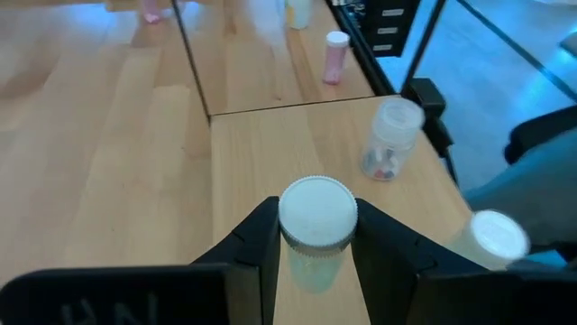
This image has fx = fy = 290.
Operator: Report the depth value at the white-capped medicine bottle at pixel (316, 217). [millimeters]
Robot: 96
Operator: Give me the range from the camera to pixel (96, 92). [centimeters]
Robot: 37
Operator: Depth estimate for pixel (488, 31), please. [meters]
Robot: 2.04
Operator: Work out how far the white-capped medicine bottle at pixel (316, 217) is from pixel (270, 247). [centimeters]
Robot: 2
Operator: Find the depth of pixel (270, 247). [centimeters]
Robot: 8
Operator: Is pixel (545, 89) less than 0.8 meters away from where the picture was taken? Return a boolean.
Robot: False
